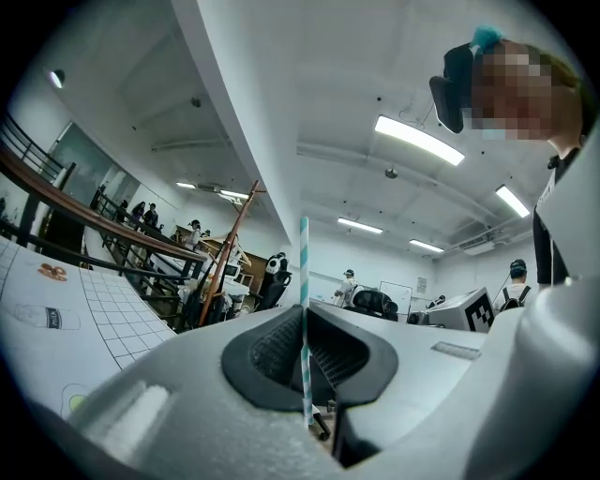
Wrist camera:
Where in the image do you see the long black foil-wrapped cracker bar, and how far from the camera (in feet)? I'd need a view that shows the long black foil-wrapped cracker bar, and this one doesn't.
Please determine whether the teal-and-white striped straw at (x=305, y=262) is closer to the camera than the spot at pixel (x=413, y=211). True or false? true
